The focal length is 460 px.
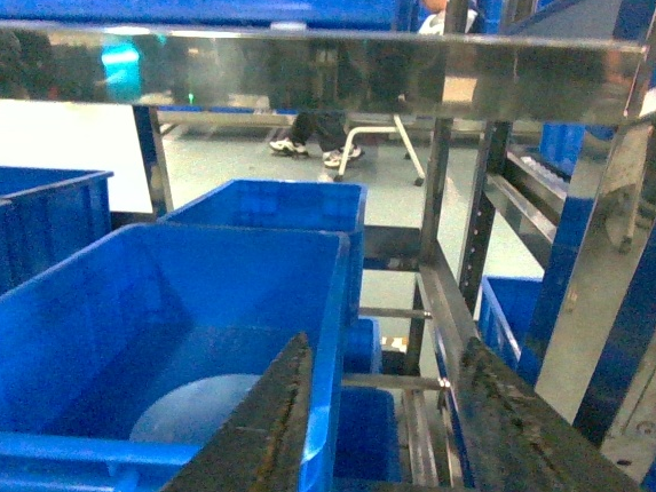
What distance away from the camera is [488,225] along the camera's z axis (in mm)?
1018

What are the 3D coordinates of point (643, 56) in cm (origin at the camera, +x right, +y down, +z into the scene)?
(14.8, -8.9, 20.8)

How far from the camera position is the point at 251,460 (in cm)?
6.5

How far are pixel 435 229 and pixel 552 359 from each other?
0.777 metres

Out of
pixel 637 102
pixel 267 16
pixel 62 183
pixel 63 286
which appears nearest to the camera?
pixel 637 102

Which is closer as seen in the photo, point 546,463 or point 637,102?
point 546,463

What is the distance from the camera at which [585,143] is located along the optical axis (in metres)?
0.263

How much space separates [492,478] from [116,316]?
0.636 m

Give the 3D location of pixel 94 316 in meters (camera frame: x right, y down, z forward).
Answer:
(-0.289, 0.087, 0.576)

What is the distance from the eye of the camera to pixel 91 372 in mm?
577

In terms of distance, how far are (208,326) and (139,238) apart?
169 mm

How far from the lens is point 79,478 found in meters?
0.259

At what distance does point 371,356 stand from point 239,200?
1.620ft

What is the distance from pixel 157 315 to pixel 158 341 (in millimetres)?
55

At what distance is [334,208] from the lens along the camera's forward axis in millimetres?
1120

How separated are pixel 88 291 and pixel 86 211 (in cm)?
59.5

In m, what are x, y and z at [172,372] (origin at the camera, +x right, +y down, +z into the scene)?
(-0.206, 0.168, 0.615)

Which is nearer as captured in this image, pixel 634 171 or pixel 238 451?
pixel 238 451

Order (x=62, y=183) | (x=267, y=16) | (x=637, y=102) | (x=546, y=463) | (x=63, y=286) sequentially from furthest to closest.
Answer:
1. (x=62, y=183)
2. (x=63, y=286)
3. (x=267, y=16)
4. (x=637, y=102)
5. (x=546, y=463)

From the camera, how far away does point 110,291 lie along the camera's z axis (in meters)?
0.610

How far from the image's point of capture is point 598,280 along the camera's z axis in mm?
271

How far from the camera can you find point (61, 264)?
0.519 metres
